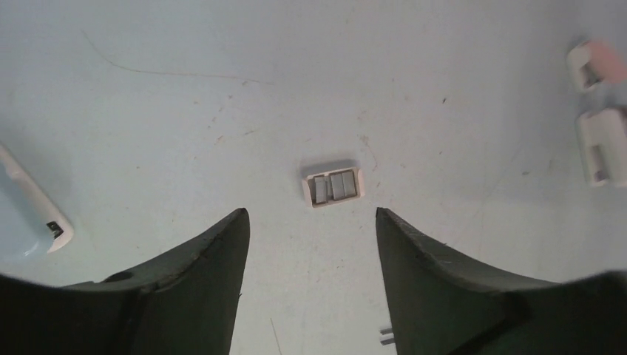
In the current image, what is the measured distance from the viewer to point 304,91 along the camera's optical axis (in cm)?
32.5

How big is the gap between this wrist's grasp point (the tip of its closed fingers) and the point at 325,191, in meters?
0.179

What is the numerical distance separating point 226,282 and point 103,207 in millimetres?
226

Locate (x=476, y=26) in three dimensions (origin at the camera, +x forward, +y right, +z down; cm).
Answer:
(38.4, 19.7, -18.5)

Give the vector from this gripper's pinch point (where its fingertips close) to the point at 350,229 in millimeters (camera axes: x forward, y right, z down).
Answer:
(197, 40, 38)

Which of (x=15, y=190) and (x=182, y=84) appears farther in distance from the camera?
(x=182, y=84)

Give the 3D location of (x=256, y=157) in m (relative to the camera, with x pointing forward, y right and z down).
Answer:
(0.314, -0.058, -0.020)

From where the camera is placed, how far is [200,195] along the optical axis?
299 mm

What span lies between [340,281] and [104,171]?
0.827 feet

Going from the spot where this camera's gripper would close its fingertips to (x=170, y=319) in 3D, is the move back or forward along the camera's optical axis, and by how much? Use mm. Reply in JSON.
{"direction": "back", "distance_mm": 80}

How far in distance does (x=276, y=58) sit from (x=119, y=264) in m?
0.241

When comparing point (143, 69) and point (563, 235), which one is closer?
point (143, 69)

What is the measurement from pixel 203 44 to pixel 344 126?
15.8cm

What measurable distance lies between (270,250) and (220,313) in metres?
0.219

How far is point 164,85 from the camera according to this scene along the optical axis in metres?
0.287

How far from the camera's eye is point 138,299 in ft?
0.187

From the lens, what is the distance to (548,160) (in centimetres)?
42.8

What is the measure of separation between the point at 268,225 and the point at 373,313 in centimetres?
16.0

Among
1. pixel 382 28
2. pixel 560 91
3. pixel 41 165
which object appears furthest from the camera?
pixel 560 91

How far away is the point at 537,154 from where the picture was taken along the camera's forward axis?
0.421 m

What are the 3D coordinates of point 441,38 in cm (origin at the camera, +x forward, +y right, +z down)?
(37.1, 14.9, -16.5)

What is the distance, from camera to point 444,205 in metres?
0.381

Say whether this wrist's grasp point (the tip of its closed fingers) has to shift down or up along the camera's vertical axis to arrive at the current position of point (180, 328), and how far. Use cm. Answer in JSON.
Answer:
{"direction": "down", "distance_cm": 1.8}

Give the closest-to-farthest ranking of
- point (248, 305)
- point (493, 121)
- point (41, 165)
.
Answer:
point (41, 165)
point (248, 305)
point (493, 121)

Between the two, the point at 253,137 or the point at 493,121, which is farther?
the point at 493,121

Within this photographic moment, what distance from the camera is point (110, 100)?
275 millimetres

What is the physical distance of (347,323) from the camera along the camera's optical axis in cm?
35.0
